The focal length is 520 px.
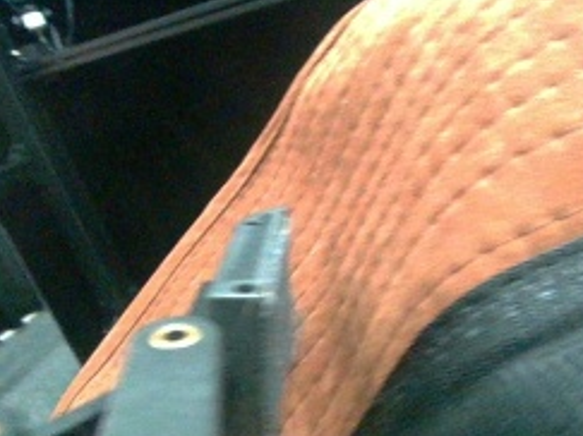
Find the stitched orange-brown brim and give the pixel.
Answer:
[553, 152]

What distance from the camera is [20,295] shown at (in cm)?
239.5

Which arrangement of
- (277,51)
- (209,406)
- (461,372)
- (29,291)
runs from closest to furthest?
(209,406)
(461,372)
(277,51)
(29,291)

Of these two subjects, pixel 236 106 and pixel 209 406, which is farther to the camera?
pixel 236 106

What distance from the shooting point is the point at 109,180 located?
1.417 metres

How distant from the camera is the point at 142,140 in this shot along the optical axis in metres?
1.353

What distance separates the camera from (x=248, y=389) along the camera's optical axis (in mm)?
90

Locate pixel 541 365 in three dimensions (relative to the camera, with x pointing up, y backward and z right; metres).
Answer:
(-0.024, -0.081, 0.040)

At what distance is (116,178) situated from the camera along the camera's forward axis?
4.631 ft

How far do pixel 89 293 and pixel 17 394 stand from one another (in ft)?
2.322

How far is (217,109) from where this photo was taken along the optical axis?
1.279m

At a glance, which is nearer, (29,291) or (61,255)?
(61,255)

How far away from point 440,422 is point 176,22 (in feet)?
3.889

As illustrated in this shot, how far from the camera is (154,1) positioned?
125.8 cm

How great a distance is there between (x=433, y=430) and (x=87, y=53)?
1304 mm

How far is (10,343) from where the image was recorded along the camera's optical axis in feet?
7.461

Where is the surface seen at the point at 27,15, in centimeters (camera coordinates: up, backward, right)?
(47.1, -125.1, -61.2)
